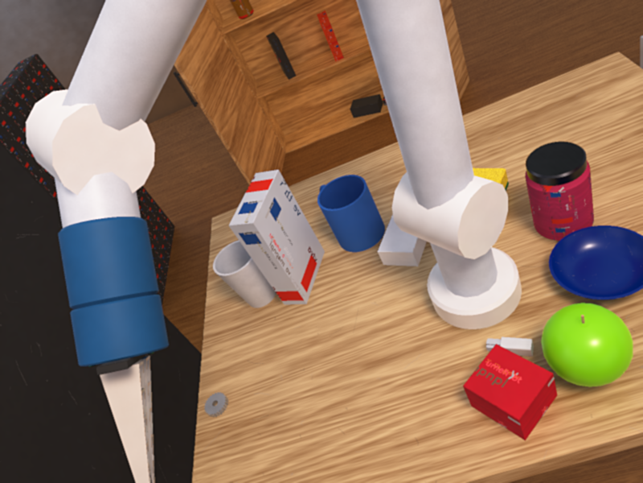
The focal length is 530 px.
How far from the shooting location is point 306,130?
2.612 metres

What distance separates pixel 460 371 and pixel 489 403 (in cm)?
7.8

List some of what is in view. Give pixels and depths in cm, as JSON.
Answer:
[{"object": "box", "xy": [278, 237], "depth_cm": 68.6}, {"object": "jar", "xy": [559, 189], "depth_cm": 58.8}, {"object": "mug", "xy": [354, 218], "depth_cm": 73.0}]

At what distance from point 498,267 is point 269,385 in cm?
31.3

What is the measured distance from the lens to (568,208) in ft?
1.978

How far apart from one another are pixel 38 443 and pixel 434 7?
720 millimetres

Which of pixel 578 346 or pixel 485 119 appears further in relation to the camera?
pixel 485 119

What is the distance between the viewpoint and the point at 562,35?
91.61 inches

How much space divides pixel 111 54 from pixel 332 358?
0.426m

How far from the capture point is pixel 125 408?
1.328 ft

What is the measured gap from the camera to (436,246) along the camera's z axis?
55.9 centimetres

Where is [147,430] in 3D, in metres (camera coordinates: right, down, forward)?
(-0.138, 0.149, 0.422)

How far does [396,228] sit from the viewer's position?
2.405ft

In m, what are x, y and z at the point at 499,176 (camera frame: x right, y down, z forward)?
(0.241, -0.088, 0.723)

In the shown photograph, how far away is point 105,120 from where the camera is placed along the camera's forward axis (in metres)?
0.407

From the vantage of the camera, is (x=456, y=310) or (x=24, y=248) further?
(x=24, y=248)

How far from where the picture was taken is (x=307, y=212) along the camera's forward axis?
2.904 feet

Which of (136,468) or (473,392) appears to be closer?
(136,468)
